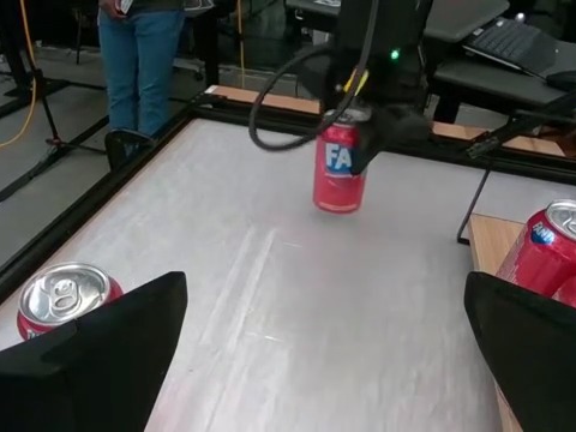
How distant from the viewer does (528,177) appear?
2.151ft

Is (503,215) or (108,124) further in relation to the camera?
(108,124)

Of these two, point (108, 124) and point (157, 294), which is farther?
point (108, 124)

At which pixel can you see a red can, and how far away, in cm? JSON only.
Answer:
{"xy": [339, 175], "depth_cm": 46.1}

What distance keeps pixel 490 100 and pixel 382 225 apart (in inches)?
20.31

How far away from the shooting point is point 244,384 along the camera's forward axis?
33.9cm

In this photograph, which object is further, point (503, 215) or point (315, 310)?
point (503, 215)

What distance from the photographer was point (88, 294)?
0.248 metres

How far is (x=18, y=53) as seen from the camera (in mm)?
2424

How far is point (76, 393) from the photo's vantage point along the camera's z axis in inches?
2.38

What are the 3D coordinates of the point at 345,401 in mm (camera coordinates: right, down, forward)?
(49, 161, 335)

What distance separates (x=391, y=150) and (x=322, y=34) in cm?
51.5

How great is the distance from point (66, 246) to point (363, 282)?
1.136 feet

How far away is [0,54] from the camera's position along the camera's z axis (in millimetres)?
3116

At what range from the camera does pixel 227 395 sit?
0.330m

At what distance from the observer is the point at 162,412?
315mm

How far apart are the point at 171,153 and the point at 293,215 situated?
240 millimetres

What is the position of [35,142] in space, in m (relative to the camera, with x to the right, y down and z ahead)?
(-1.432, -0.418, 2.181)
